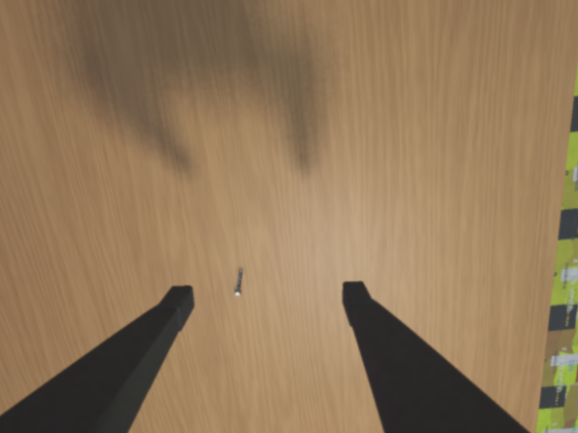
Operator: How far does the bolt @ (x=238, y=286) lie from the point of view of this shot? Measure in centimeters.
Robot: 23.3 centimeters.
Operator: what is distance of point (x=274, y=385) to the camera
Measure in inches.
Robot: 10.2 inches.
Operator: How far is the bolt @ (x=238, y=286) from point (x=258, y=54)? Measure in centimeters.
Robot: 15.9 centimeters.
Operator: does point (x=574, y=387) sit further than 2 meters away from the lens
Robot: Nope.
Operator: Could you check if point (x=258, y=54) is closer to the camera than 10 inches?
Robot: Yep.
